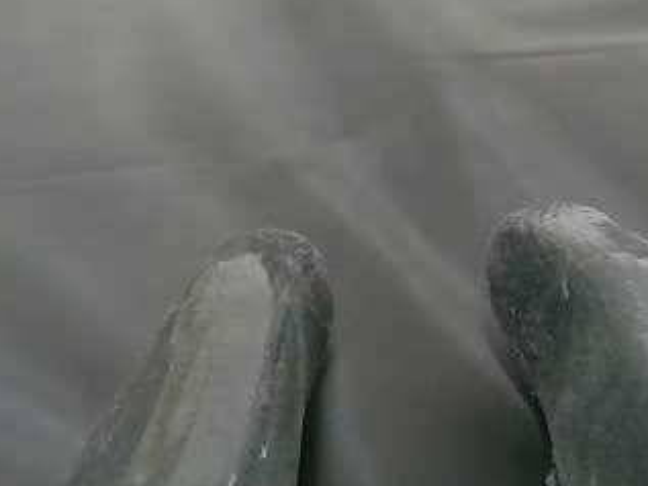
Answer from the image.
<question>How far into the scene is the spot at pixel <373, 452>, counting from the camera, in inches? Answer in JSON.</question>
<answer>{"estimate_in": 3.7}</answer>
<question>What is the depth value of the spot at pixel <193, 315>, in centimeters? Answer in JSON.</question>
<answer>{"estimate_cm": 7.4}</answer>
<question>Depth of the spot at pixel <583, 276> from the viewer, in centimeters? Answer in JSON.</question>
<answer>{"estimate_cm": 7.6}</answer>
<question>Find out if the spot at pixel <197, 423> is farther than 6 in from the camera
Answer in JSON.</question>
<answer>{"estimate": false}</answer>
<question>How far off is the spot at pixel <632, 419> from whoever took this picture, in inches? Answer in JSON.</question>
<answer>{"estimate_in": 2.5}</answer>
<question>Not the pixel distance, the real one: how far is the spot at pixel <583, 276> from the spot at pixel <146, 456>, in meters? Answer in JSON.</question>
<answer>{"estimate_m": 0.041}</answer>
